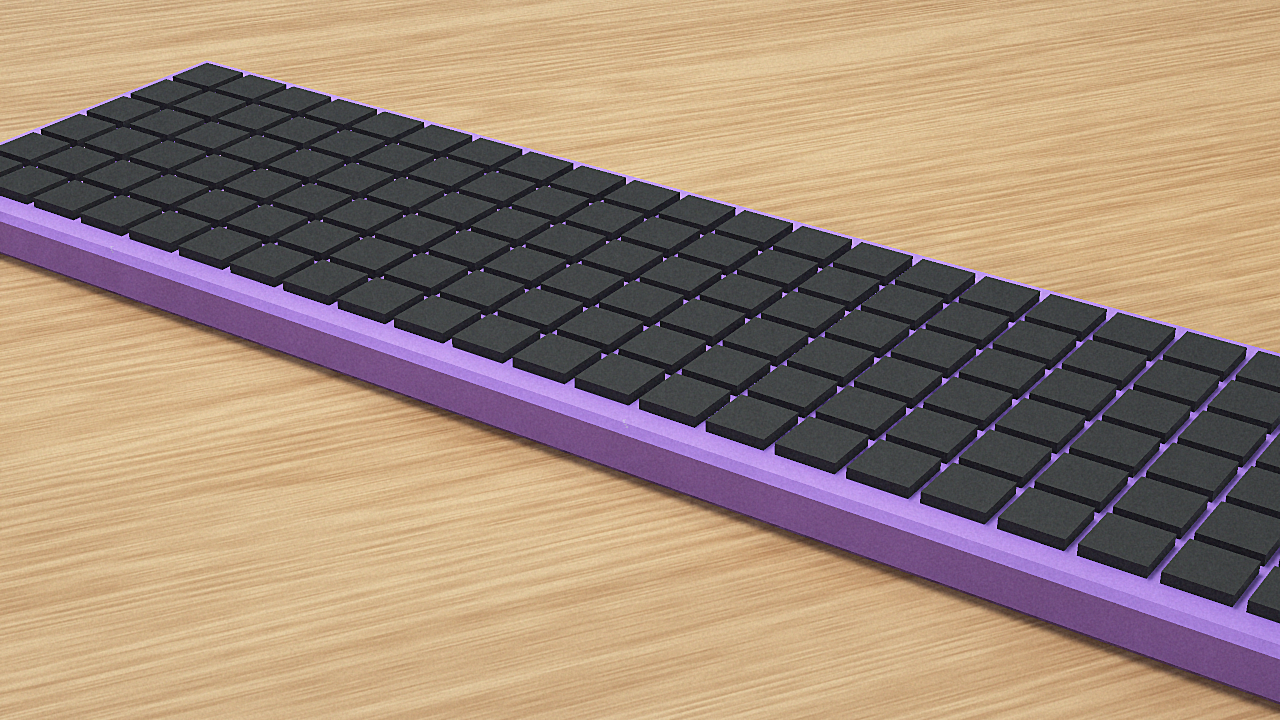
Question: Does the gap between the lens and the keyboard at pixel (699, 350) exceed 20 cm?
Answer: Yes.

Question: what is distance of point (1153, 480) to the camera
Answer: 50.4 cm.

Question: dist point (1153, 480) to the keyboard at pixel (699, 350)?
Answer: 12.0 cm.

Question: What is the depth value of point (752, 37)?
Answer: 81.8 cm.

